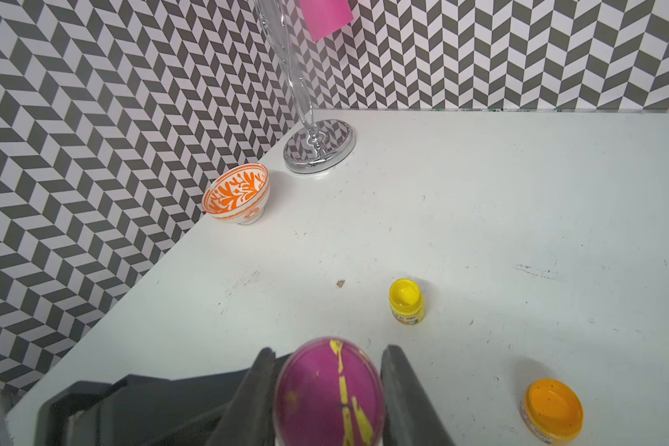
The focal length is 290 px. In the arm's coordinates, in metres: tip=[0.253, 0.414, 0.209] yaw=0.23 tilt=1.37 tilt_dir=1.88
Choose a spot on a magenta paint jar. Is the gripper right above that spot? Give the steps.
Magenta paint jar: at (330, 394)
Going straight down, the gripper lands at: (318, 362)
Offset right in the image ~ 0.008 m
Offset up in the image ~ -0.014 m
Image right, in the arm's axes = (cos(yaw), sin(yaw)) = (cos(0.23), sin(0.23)) = (0.974, 0.228)
Image up, in the arm's axes = (-sin(yaw), cos(yaw)) = (-0.228, 0.974)
Move = offset right * image right + offset up * image up = 0.008 * (0.974, 0.228) + (-0.014) * (-0.228, 0.974) = (0.011, -0.012) m
New position = tip + move = (0.253, 0.414) + (0.011, -0.012) = (0.264, 0.402) m
Distance to move = sqrt(0.011**2 + (-0.012)**2) = 0.016 m
Lined up (within 0.02 m)? 0.016 < 0.02, so yes
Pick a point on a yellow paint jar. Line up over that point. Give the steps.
Yellow paint jar: at (405, 300)
Going straight down, the gripper lands at: (318, 362)
Offset right in the image ~ 0.029 m
Offset up in the image ~ 0.121 m
Image right, in the arm's axes = (cos(yaw), sin(yaw)) = (cos(0.23), sin(0.23)) = (0.974, 0.228)
Image up, in the arm's axes = (-sin(yaw), cos(yaw)) = (-0.228, 0.974)
Move = offset right * image right + offset up * image up = 0.029 * (0.974, 0.228) + 0.121 * (-0.228, 0.974) = (0.001, 0.124) m
New position = tip + move = (0.253, 0.414) + (0.001, 0.124) = (0.254, 0.538) m
Distance to move = sqrt(0.001**2 + 0.124**2) = 0.124 m
Already lined up (within 0.02 m)? 0.124 >= 0.02, so no
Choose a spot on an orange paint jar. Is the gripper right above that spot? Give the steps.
Orange paint jar: at (551, 409)
Going straight down, the gripper lands at: (318, 362)
Offset right in the image ~ 0.108 m
Offset up in the image ~ 0.028 m, ignoring height (the point only appears below the landing spot because of the viewpoint)
Image right, in the arm's axes = (cos(yaw), sin(yaw)) = (cos(0.23), sin(0.23)) = (0.974, 0.228)
Image up, in the arm's axes = (-sin(yaw), cos(yaw)) = (-0.228, 0.974)
Move = offset right * image right + offset up * image up = 0.108 * (0.974, 0.228) + 0.028 * (-0.228, 0.974) = (0.099, 0.052) m
New position = tip + move = (0.253, 0.414) + (0.099, 0.052) = (0.352, 0.466) m
Distance to move = sqrt(0.099**2 + 0.052**2) = 0.112 m
Lined up (within 0.02 m)? 0.112 >= 0.02, so no
